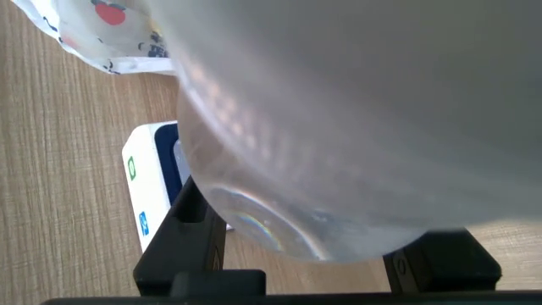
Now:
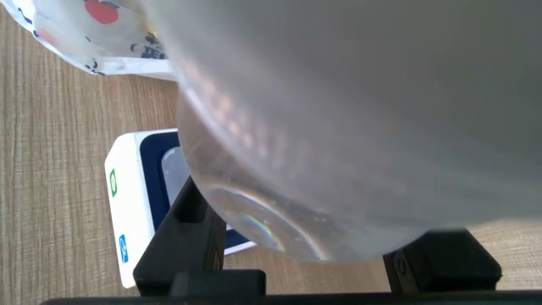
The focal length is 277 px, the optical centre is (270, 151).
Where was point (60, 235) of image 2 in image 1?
[89, 214]
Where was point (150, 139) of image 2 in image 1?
[163, 129]
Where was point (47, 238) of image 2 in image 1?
[78, 216]
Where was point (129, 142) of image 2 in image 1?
[144, 132]
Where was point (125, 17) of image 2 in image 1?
[131, 18]
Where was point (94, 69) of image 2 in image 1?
[110, 69]
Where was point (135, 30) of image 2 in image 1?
[140, 30]
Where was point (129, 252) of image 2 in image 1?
[150, 227]
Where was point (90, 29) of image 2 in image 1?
[101, 30]
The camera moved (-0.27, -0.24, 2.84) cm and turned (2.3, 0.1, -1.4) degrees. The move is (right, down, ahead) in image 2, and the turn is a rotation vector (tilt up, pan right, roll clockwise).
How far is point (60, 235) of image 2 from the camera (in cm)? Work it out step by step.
Same point in image 1: (89, 214)
Lens distortion: small
Without the rotation = (89, 214) rotated by (-2.3, -0.1, 1.4) degrees = (85, 221)
Shift in x = 85 - 60 = 25 px
Pixels from centre = 85 - 270 = -185 px
Depth = (focal length * move right - pixels from centre * move ahead) / shift = (277 * (-0.27) - (-185) * 2.84) / 25 = (-74.79 - (-525.4)) / 25 = 450.61 / 25 = 18.0 cm
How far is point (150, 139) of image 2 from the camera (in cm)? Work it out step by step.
Same point in image 1: (163, 129)
Lens distortion: small
Without the rotation = (163, 129) rotated by (-2.3, -0.1, 1.4) degrees = (163, 138)
Shift in x = 163 - 150 = 13 px
Pixels from centre = 163 - 270 = -107 px
Depth = (focal length * move right - pixels from centre * move ahead) / shift = (277 * (-0.27) - (-107) * 2.84) / 13 = (-74.79 - (-303.88)) / 13 = 229.09 / 13 = 17.6 cm
